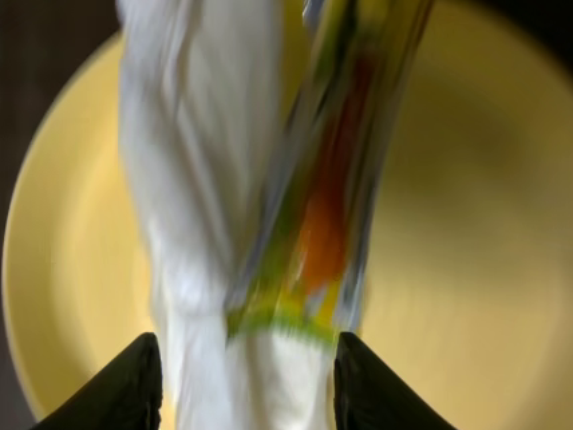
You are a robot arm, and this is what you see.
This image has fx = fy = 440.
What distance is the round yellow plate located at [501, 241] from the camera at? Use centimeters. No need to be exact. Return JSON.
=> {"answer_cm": 14}
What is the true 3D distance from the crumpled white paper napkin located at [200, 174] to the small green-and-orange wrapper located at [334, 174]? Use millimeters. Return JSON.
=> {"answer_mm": 36}
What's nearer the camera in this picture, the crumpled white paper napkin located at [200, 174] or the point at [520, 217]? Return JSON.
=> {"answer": "crumpled white paper napkin located at [200, 174]"}
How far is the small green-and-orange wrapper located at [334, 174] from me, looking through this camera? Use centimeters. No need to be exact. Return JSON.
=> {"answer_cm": 12}
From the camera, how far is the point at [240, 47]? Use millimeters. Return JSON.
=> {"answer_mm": 112}
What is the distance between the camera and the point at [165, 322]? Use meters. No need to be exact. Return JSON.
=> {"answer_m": 0.13}
